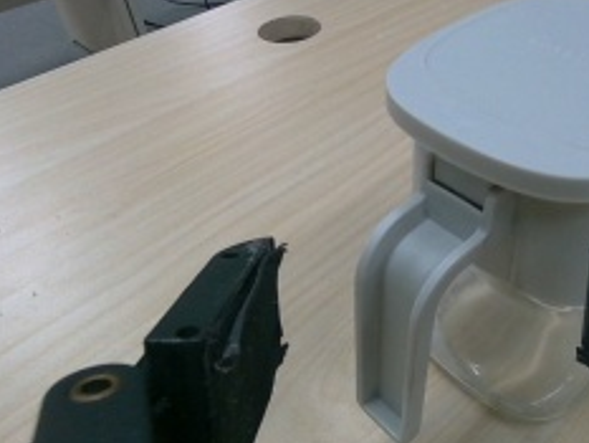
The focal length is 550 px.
What's the distance to the surface at [132, 208] from the camera position (centimetres)? Just the number.

29.5

Quick one: depth of the surface at [231, 18] (centimetres)? Just the number.

46.5

How far does the surface at [504, 267] lie from the point of view of this shot (centimetres)? Just the number.

13.4

Could you tell me how far apart the surface at [291, 289] and the surface at [532, 272] really are (centimetres)? Just the number.

12.7

How far is the surface at [370, 155] away from the surface at [504, 267] (centimetres)? Just the number.

17.4

Please tell me the depth of the surface at [259, 191] as seen from the camera. Measure in centimetres. Just the number.

29.2

Need depth of the surface at [532, 272] from the camera. Measure in centimetres. Just the number.

12.7

Depth to the surface at [370, 155], please. Measure in centimetres. Just the number.

30.1

